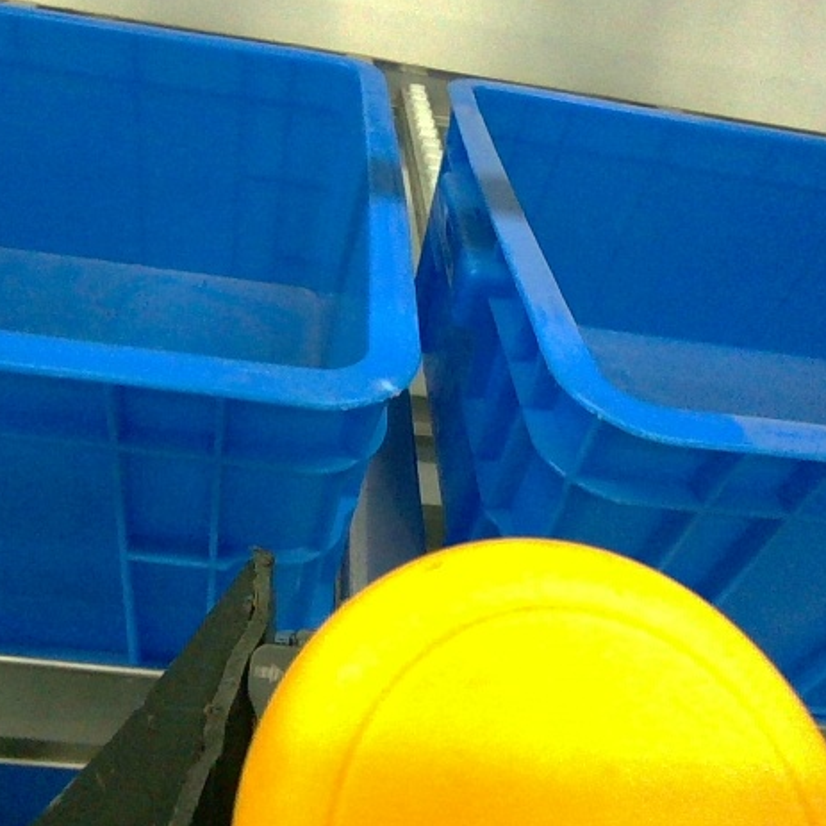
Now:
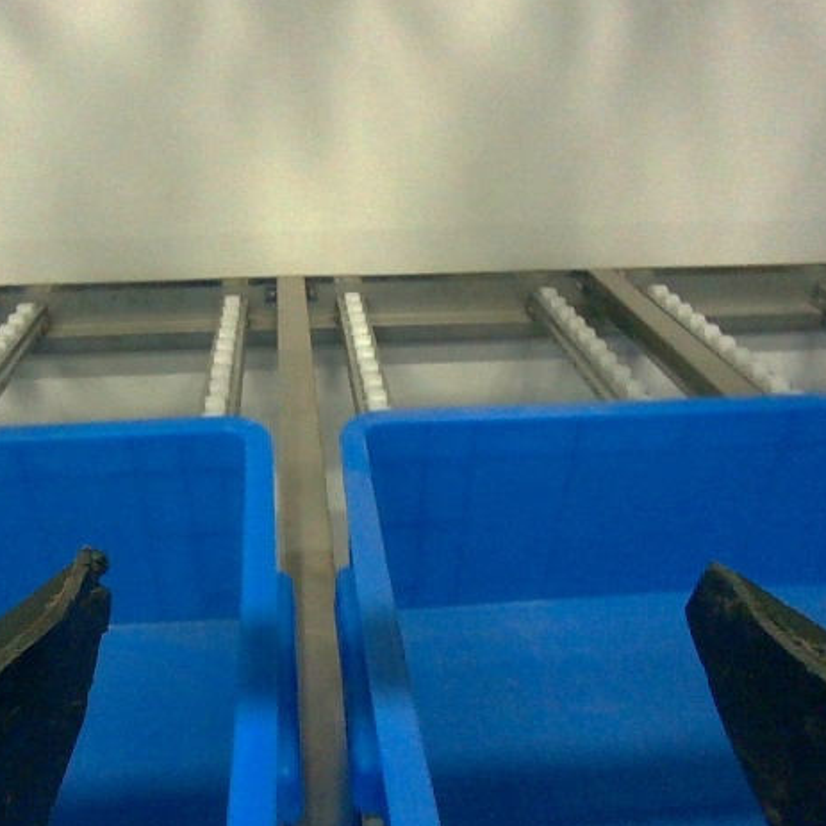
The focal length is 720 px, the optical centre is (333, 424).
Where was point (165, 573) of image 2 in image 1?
[245, 221]
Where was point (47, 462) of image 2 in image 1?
[161, 66]
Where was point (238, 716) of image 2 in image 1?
[371, 208]
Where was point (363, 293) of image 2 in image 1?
[428, 88]
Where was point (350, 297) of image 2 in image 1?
[415, 88]
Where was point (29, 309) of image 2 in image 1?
hidden
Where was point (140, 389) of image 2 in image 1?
hidden
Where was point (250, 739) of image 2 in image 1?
[383, 221]
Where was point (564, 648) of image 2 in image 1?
[599, 361]
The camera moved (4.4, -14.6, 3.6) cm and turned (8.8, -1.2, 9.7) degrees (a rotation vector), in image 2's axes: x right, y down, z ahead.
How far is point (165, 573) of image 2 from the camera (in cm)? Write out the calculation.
Same point in image 1: (245, 221)
Lens distortion: small
With the camera's turn undone = (245, 221) rotated by (-8.8, 1.2, -9.7) degrees = (240, 352)
Disparity in y = 352 - 573 = -221 px
Pixels from centre = 352 - 424 = -72 px
Depth = (focal length * move down - pixels from centre * move ahead) / disparity = (720 * (-14.6) - (-72) * 3.6) / (-221) = (-10512 - (-259.2)) / (-221) = -10252.8 / (-221) = 46.4 cm
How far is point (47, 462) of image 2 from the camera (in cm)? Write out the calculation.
Same point in image 1: (161, 66)
Lens distortion: small
With the camera's turn undone = (161, 66) rotated by (-8.8, 1.2, -9.7) degrees = (141, 226)
Disparity in y = 226 - 462 = -236 px
Pixels from centre = 226 - 424 = -198 px
Depth = (focal length * move down - pixels from centre * move ahead) / disparity = (720 * (-14.6) - (-198) * 3.6) / (-236) = (-10512 - (-712.8)) / (-236) = -9799.2 / (-236) = 41.5 cm
